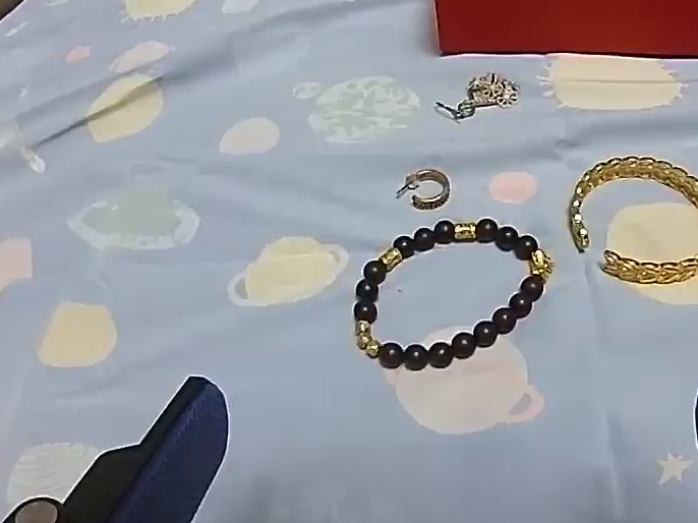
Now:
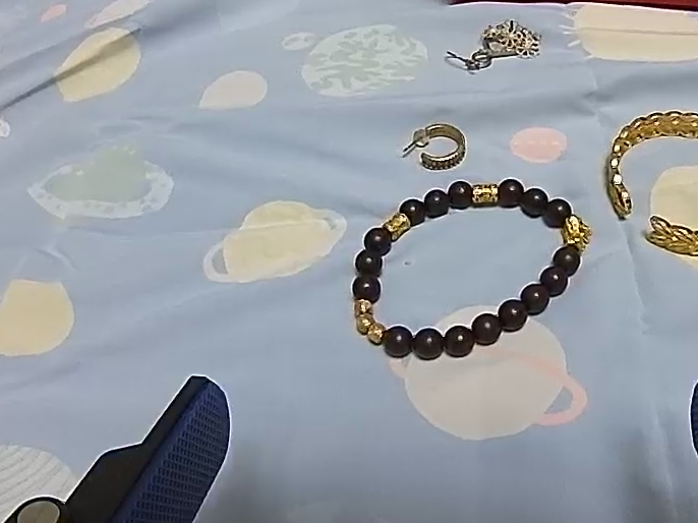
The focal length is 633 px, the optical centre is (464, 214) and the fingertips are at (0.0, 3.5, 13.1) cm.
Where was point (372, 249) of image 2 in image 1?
[370, 278]
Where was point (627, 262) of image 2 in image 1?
[584, 289]
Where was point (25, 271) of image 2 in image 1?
[72, 294]
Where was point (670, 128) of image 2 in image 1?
[628, 171]
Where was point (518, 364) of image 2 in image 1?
[489, 374]
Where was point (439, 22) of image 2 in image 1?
[430, 73]
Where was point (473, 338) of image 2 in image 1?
[452, 352]
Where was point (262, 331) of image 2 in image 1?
[277, 345]
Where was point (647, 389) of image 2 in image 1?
[598, 393]
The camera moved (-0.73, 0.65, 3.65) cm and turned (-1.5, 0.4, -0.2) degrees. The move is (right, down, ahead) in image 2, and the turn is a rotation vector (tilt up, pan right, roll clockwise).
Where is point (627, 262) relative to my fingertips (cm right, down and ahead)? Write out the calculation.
In image 1: (584, 289)
Lens distortion: small
Corrected for the turn = (584, 289) rotated by (1.5, -0.4, 0.2) degrees = (579, 273)
Disparity in x = 579 - 627 = -48 px
Pixels from centre = 579 - 464 = 115 px
Depth = (focal length * move right - pixels from centre * move ahead) / disparity = (633 * (-0.73) - 115 * 3.65) / (-48) = (-462.09 - 419.75) / (-48) = -881.84 / (-48) = 18.4 cm
Right of the camera = (x - centre x) * depth / focal length = (627 - 464) * 18.4 / 633 = 4.7 cm
Down from the camera = (y - centre y) * depth / focal length = (262 - 214) * 18.4 / 633 = 1.4 cm
From the fingertips = (right, down, depth) - fingertips = (4.7, 1.4, 18.4) - (0.0, 3.5, 13.1) = (4.7, -2.1, 5.3) cm
Between the fingers? no
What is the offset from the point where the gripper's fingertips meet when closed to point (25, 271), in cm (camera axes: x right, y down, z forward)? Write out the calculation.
In image 1: (72, 294)
Lens distortion: too large to triangulate
Depth ≈ 18.6 cm
Right of the camera ≈ -15.7 cm
Down from the camera ≈ 2.0 cm
From the fingertips = (right, down, depth) - fingertips = (-15.7, 2.0, 18.6) - (0.0, 3.5, 13.1) = (-15.7, -1.5, 5.5) cm
Between the fingers? no
